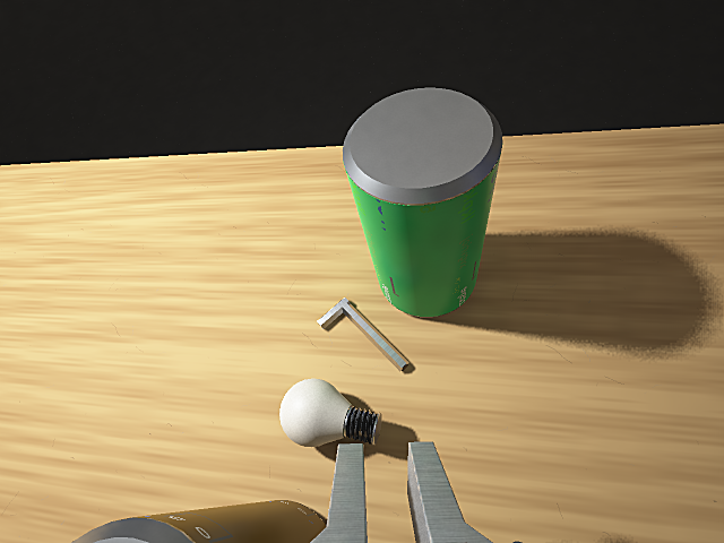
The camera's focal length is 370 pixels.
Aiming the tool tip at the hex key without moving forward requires 3 mm to the left and 4 mm up.
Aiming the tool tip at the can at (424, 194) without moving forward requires 16 mm to the right and 93 mm up.
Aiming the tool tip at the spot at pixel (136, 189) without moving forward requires 216 mm to the left and 88 mm up.
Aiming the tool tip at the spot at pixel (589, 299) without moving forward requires 135 mm to the right and 26 mm up.
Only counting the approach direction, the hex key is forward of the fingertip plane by 113 mm.
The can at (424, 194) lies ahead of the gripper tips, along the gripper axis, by 32 mm.
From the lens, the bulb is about 194 mm away.
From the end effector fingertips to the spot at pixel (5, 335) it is 337 mm.
